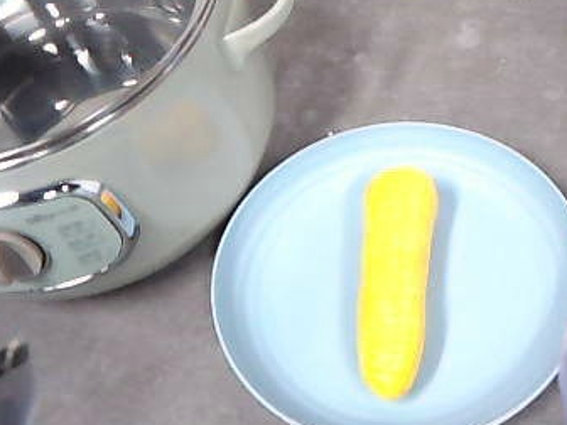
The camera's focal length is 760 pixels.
In terms of depth, which comes first from the camera: the plate @ (510, 236) or pixel (473, 422)?
Pixel (473, 422)
In terms of depth, which comes first from the camera: the corn @ (397, 279) or pixel (424, 56)?
The corn @ (397, 279)
In terms of depth, which comes first from the camera: pixel (407, 309) or pixel (193, 268)?
Pixel (407, 309)
